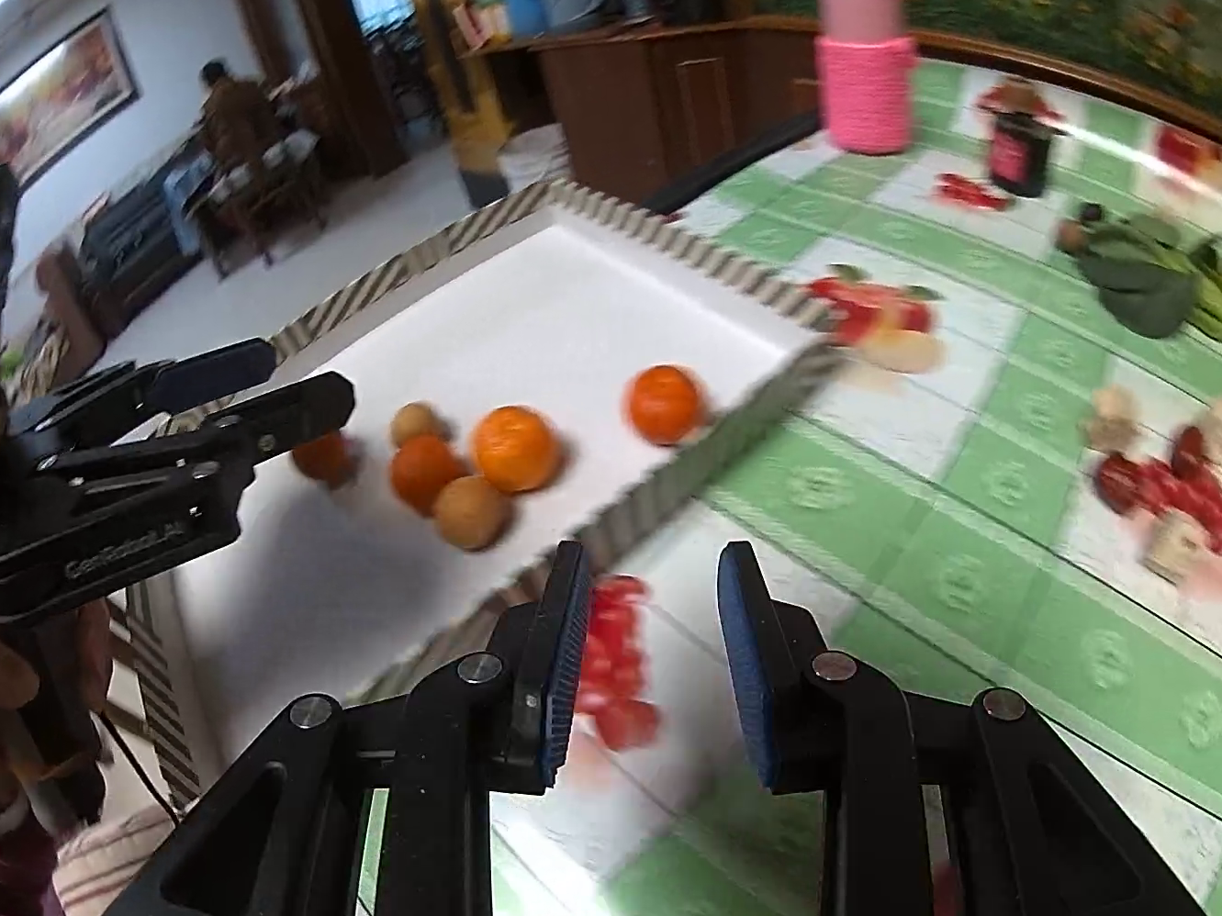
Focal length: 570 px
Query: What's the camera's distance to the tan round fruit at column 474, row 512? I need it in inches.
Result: 7.7in
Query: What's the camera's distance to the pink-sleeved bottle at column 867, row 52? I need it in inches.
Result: 13.7in
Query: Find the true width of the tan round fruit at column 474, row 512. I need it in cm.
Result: 2.7cm
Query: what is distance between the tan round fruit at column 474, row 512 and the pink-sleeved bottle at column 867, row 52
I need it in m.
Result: 0.423m
